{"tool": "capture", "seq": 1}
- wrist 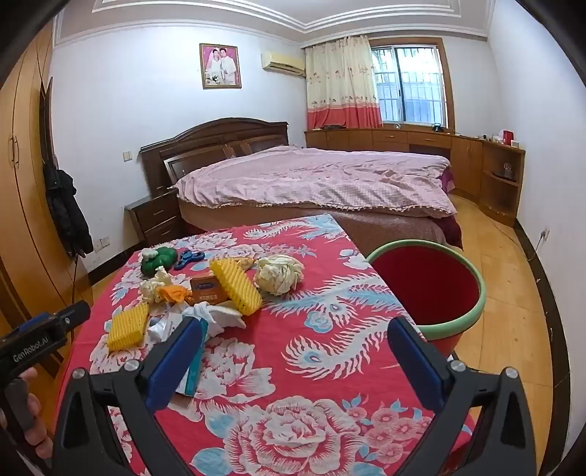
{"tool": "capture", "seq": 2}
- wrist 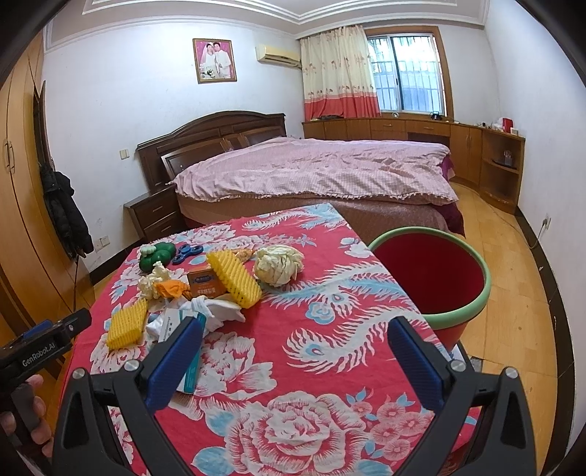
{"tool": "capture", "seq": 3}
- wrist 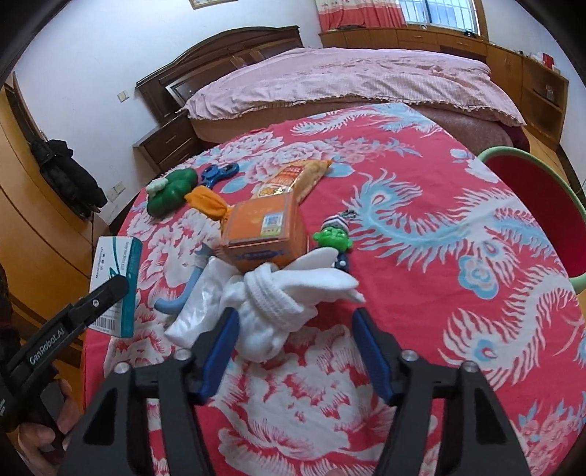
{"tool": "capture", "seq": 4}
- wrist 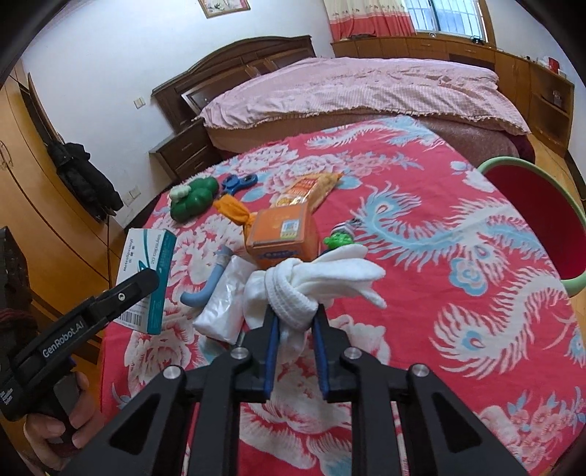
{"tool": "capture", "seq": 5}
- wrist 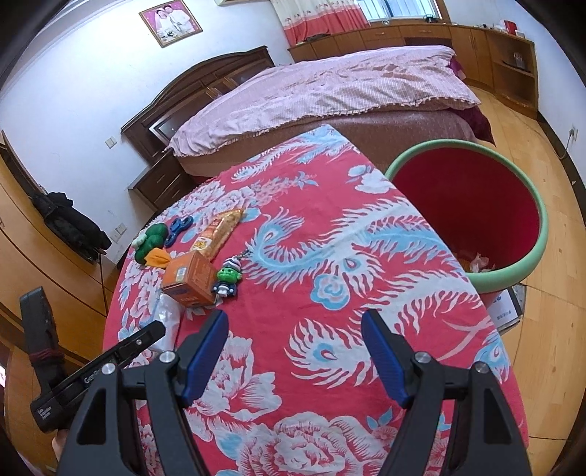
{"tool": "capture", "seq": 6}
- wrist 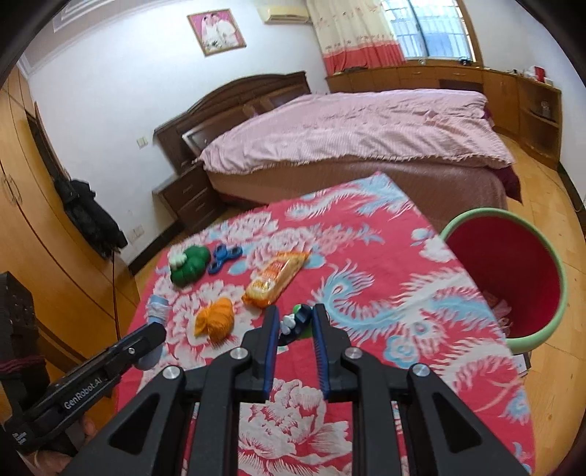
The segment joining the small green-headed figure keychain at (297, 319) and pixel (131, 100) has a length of 2268 mm.
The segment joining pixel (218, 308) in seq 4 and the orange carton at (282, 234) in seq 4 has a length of 77 mm.
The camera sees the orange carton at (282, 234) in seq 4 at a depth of 158 mm.
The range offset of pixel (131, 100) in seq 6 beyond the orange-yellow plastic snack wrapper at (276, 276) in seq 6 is 934 mm.
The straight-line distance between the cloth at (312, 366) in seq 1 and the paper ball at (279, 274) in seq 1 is 133 mm.
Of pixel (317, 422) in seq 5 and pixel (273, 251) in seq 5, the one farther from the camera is pixel (273, 251) in seq 5.
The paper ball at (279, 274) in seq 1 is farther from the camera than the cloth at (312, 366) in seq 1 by 92 mm.
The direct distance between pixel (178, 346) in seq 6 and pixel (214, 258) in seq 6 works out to 181 mm.
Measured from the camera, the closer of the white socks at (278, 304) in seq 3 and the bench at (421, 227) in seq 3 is the white socks.
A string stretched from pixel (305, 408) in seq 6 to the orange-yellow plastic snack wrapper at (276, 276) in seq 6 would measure 165 mm.
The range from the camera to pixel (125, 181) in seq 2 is 1542 mm.
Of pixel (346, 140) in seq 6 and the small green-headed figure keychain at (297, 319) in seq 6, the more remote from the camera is pixel (346, 140) in seq 6.
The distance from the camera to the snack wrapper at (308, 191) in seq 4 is 231 mm.
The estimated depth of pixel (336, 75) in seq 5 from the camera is 955 mm.
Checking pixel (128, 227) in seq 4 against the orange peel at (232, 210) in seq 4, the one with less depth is the orange peel at (232, 210) in seq 4.
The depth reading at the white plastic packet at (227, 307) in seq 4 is 168 mm.
